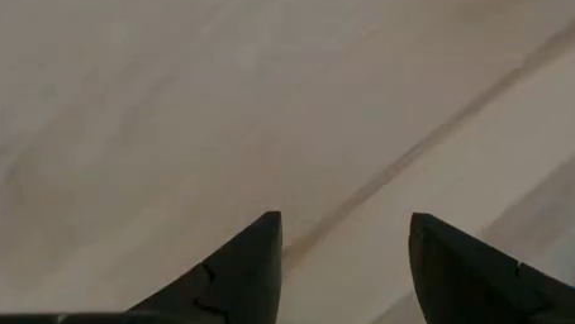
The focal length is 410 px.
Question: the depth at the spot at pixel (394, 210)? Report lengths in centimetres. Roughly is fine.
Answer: Roughly 16cm.

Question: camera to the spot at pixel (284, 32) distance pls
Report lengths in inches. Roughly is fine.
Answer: It's roughly 6in from the lens.

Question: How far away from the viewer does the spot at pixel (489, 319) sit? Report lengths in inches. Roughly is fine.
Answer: Depth: 3in.

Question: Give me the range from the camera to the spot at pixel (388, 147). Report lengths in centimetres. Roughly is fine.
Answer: 16cm from the camera.

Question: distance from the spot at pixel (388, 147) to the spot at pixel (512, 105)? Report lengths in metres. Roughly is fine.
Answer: ~0.06m

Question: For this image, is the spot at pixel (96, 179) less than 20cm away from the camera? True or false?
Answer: true

